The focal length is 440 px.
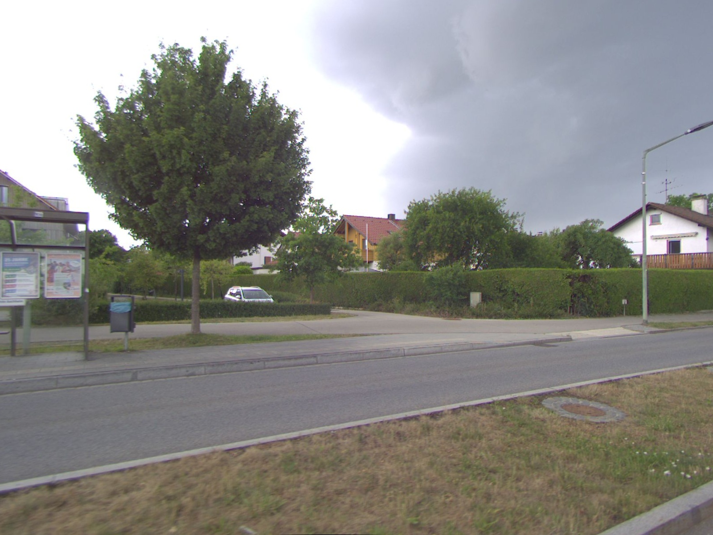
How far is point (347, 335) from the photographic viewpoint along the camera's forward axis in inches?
431

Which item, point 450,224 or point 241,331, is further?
point 450,224

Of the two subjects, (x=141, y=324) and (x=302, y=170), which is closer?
(x=302, y=170)

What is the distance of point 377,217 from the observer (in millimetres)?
44183

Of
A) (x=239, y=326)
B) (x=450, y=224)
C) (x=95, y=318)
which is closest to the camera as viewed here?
(x=239, y=326)

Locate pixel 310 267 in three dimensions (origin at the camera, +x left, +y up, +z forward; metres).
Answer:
(2.13, 0.01, 20.22)

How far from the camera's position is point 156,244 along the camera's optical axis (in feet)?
33.4

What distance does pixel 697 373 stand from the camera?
7.04 meters

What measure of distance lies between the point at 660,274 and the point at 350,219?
25442mm

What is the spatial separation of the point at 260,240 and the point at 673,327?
14159mm

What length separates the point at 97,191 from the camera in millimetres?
9540

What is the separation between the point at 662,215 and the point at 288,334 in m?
41.3

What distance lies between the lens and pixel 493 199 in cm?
2443

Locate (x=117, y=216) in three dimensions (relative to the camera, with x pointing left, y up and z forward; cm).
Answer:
(540, 110, 962)

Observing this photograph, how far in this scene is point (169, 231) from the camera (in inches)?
354

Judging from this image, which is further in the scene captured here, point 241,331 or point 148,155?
point 241,331

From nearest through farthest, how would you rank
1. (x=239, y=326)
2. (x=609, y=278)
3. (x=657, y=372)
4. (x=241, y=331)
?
(x=657, y=372), (x=241, y=331), (x=239, y=326), (x=609, y=278)

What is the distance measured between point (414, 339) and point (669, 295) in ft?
60.9

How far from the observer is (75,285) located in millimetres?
8669

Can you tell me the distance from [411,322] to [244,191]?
287 inches

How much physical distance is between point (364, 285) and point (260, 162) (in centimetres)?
1785

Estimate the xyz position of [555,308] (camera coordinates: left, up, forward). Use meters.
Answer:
(-8.11, -1.63, 18.42)

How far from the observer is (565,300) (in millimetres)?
18811
